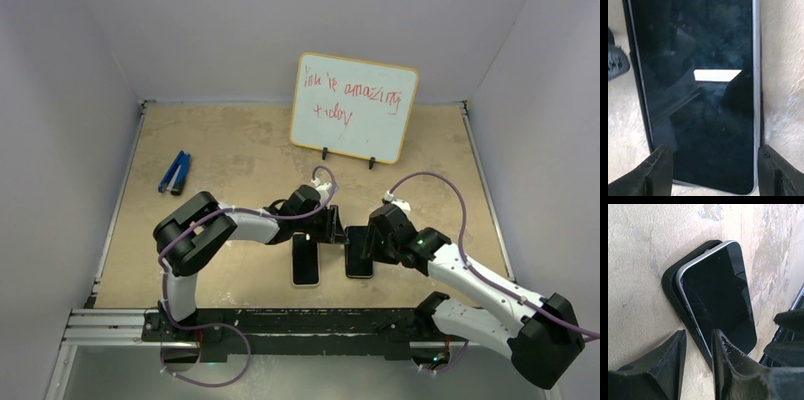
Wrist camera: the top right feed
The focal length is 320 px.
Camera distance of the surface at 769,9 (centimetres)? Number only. 17
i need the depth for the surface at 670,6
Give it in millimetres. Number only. 171
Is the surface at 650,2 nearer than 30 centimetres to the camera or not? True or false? true
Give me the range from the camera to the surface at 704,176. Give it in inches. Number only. 8
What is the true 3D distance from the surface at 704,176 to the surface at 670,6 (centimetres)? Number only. 10
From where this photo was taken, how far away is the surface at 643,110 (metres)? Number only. 0.20
